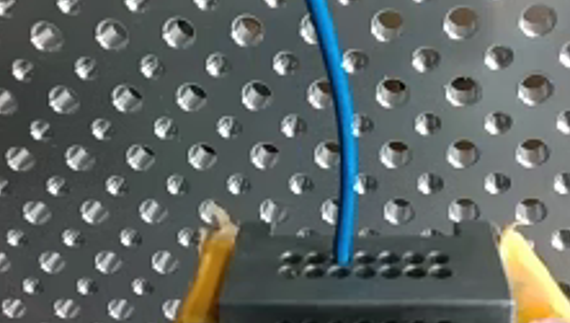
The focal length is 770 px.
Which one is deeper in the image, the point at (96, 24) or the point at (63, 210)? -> the point at (63, 210)
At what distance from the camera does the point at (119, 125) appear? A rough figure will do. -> approximately 24 cm
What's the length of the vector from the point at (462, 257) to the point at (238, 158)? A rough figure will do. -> approximately 14 cm
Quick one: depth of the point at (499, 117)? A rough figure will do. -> approximately 22 cm
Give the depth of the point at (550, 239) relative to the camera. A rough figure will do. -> approximately 23 cm
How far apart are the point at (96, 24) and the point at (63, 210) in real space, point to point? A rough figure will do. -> approximately 7 cm
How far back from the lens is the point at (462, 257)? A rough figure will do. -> approximately 11 cm
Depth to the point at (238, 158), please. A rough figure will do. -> approximately 24 cm
